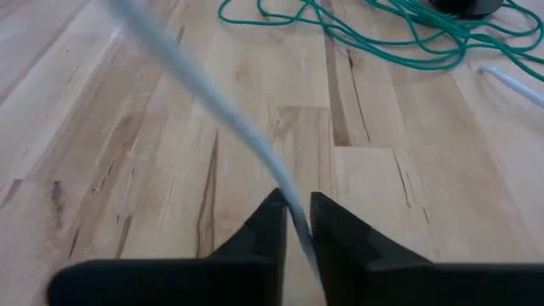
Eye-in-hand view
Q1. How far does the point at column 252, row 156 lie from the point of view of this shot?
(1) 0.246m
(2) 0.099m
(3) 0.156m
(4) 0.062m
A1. (3)

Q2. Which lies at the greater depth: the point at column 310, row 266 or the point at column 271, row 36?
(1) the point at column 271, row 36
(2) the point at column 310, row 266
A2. (1)

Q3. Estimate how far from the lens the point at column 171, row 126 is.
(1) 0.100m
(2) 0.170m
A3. (2)

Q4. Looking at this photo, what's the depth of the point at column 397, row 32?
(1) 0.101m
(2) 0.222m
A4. (2)

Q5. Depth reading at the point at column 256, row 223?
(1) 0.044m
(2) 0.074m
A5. (2)

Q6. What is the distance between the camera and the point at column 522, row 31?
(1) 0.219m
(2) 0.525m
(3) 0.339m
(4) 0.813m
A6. (1)

